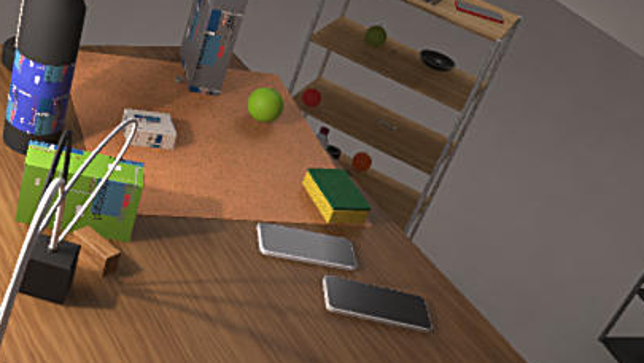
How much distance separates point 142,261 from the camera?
122.5 centimetres

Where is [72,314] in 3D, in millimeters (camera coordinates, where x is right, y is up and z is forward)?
(-307, -163, 1095)

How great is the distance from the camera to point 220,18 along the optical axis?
5.270 ft

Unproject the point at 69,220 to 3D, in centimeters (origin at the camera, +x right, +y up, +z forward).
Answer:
(-34.4, -5.2, 121.5)

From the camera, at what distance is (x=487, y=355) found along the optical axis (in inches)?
51.67

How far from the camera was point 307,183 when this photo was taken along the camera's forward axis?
151.6 cm

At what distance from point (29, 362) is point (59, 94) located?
45.0cm

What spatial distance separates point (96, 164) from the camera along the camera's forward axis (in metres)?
1.21

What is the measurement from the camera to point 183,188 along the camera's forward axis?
4.608 ft

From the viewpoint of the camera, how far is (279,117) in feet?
5.44

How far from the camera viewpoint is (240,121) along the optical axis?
164.3cm

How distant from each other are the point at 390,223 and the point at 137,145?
0.43m

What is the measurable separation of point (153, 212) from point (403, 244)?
41.0 centimetres
